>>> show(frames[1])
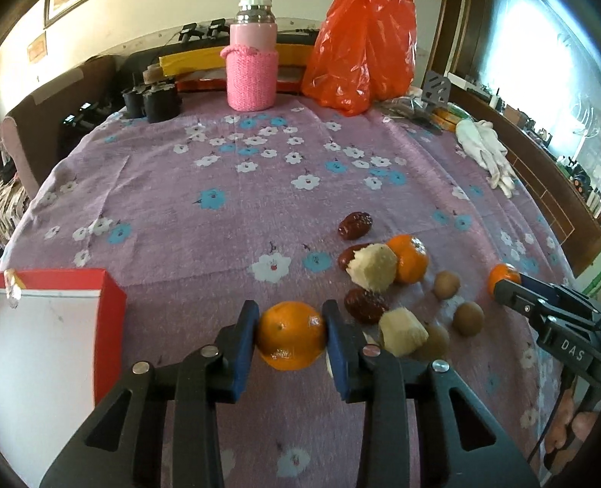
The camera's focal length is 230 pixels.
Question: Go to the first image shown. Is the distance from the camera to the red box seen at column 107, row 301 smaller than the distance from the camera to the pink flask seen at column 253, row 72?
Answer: Yes.

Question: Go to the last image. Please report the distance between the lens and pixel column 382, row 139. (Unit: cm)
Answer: Approx. 29.6 centimetres.

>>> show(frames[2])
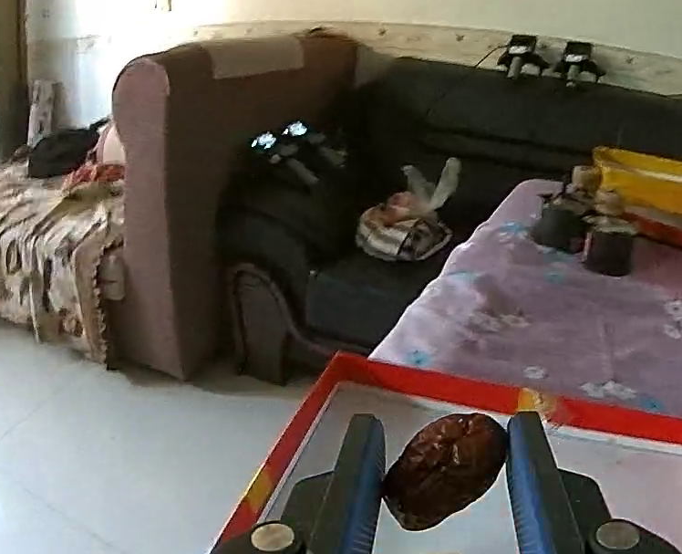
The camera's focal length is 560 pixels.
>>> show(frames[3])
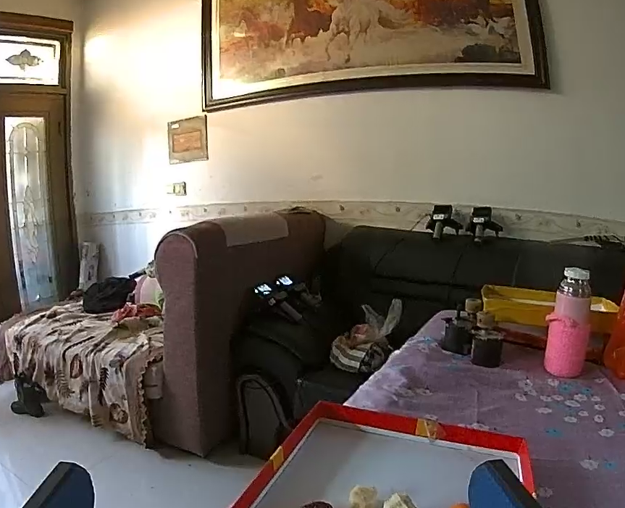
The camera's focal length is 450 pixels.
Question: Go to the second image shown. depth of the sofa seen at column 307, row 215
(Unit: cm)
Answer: Approx. 146.1 centimetres.

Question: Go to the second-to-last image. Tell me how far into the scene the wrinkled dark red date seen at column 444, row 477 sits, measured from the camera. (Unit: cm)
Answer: Approx. 11.0 centimetres.

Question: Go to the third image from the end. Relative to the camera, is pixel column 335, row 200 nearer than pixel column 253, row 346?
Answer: No.

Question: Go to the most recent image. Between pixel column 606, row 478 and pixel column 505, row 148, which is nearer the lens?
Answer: Pixel column 606, row 478.

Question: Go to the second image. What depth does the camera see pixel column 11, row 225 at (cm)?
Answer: Approx. 173.1 centimetres.

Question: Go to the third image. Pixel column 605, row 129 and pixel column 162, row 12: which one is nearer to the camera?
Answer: Pixel column 605, row 129.

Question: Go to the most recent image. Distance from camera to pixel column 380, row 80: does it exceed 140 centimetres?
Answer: Yes.

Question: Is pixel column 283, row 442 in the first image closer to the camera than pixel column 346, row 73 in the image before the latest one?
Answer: Yes.

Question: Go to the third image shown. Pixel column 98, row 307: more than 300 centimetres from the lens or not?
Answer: No.

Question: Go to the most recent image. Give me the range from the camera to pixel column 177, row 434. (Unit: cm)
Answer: Approx. 164.2 centimetres.

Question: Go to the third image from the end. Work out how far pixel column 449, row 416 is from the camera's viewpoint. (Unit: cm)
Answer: Approx. 4.2 centimetres.

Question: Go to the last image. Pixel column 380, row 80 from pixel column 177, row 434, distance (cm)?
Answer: Approx. 190.7 centimetres.

